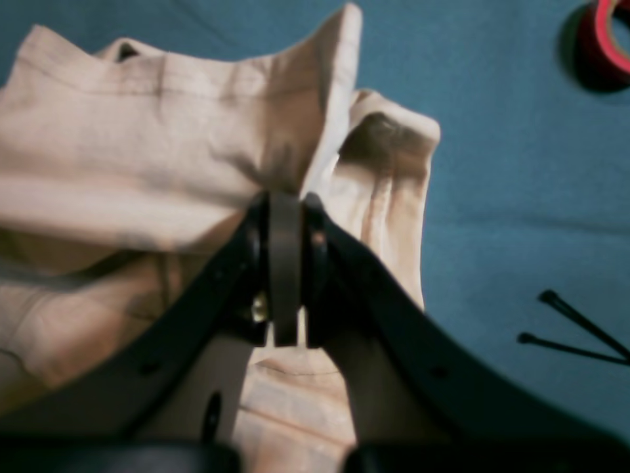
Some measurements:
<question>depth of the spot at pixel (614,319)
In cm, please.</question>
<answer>19.8 cm</answer>
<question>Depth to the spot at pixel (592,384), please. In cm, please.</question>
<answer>20.1 cm</answer>
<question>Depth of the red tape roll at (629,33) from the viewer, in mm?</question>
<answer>185 mm</answer>
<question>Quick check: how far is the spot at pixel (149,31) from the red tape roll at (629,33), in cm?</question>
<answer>24.8 cm</answer>
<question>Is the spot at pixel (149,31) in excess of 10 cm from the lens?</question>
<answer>yes</answer>
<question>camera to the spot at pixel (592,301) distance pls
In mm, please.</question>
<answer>197 mm</answer>
